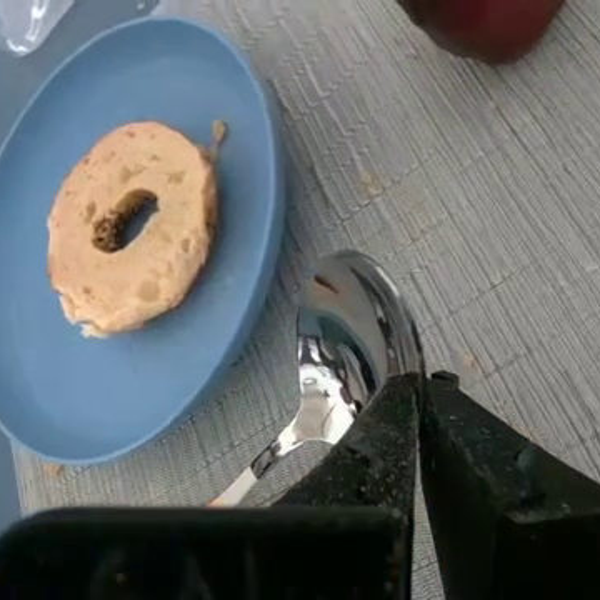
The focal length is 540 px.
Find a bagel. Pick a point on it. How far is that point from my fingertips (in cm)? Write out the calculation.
Where the fingertips would meet: pixel (410, 393), depth ≈ 10.9 cm
Bagel: pixel (120, 282), depth ≈ 22.7 cm
Ahead = object depth - fingertip depth = 22.7 - 10.9 = 11.8 cm
Right of the fingertips ≈ -11.2 cm
Down from the fingertips ≈ -2.7 cm
Total distance = √(ahead² + right² + down²) = √(11.8² + (-11.2)² + (-2.7)²) = 16.5 cm
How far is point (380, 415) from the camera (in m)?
0.083
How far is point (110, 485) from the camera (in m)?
0.242
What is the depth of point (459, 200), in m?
0.188
